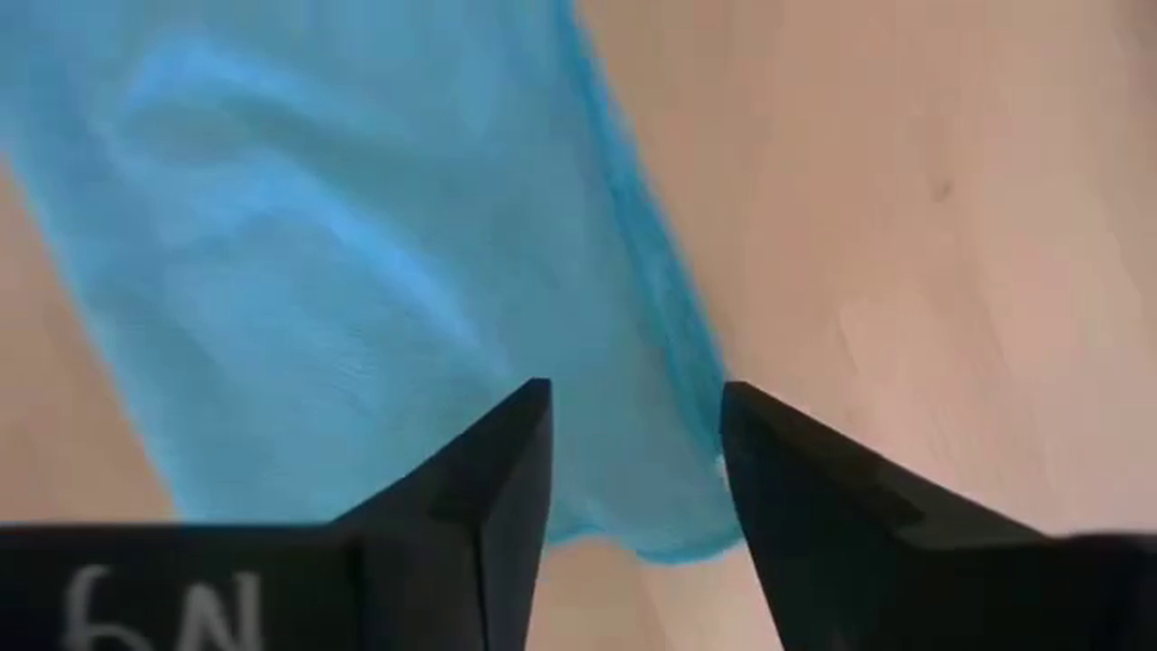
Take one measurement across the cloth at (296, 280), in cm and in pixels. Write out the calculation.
Actual span ≈ 22.2 cm
Edge pixels: (65, 280), (686, 280)
Span in the image = 686 - 65 = 621 px
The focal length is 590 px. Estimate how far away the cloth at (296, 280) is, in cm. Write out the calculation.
Depth = focal length * actual span / span in the image = 590 * 22.2 / 621 = 21.1 cm
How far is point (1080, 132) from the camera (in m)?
0.204
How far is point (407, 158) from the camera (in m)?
0.205
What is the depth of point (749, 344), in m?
0.210
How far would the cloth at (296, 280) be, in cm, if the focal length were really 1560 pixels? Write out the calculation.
Depth = focal length * actual span / span in the image = 1560 * 22.2 / 621 = 55.8 cm
